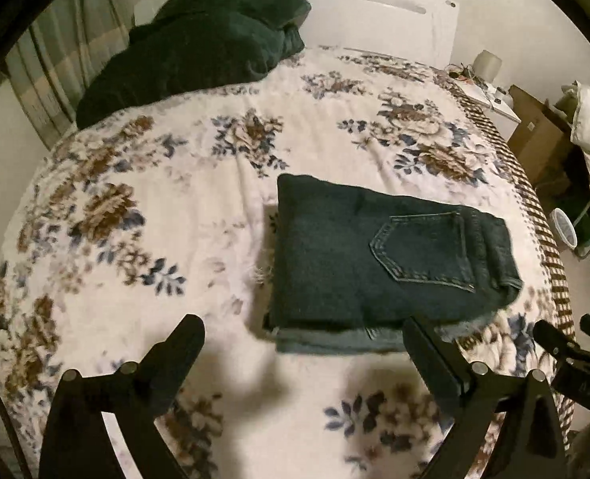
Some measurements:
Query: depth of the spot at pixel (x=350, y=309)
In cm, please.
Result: About 21.0 cm.
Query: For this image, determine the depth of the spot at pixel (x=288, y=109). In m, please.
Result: It's roughly 0.547 m from the lens.
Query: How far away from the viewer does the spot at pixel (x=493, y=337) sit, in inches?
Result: I'd say 10.6 in.
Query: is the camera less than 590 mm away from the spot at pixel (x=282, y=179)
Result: Yes
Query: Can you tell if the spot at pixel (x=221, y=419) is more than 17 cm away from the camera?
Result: Yes
